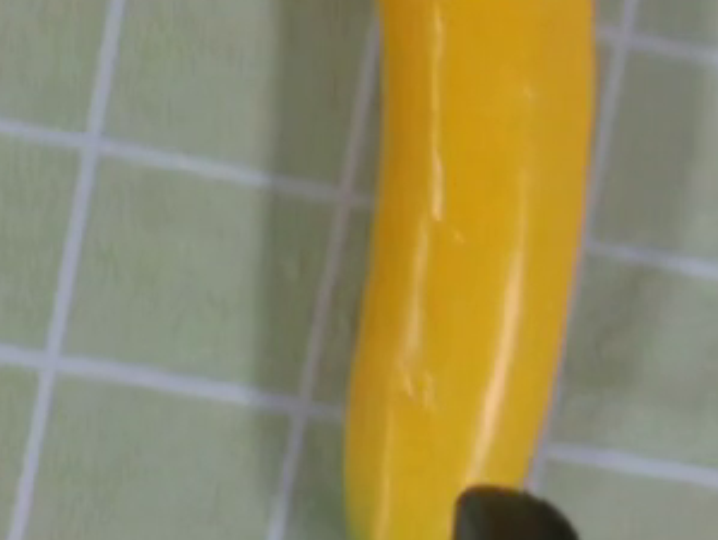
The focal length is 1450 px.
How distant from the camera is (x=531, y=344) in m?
0.25

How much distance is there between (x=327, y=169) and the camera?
0.909 ft

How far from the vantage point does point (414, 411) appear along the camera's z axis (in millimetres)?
249

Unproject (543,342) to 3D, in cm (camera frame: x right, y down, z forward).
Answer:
(3.1, 1.2, 25.3)

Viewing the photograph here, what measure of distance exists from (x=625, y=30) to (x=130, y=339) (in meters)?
0.11

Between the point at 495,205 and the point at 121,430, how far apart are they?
81 mm

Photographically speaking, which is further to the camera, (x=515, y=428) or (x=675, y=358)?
(x=675, y=358)

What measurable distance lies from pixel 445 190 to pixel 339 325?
4.2cm

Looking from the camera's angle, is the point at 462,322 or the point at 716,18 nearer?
the point at 462,322

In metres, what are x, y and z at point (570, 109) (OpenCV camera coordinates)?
(0.035, -0.027, 0.250)

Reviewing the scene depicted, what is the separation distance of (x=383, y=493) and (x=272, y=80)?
0.263 feet

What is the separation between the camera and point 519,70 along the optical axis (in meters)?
0.25

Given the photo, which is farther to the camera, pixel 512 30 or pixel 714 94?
pixel 714 94

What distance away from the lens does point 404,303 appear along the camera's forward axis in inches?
9.89

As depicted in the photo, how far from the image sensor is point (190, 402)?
27.2 cm

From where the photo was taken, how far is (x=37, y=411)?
10.43 inches

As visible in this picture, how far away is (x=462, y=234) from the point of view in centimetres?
24.8

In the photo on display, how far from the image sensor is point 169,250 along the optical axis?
10.63 inches

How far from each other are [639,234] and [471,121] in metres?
0.06

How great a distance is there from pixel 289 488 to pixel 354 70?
0.08 m

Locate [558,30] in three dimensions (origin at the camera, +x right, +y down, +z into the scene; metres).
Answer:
(0.033, -0.040, 0.248)
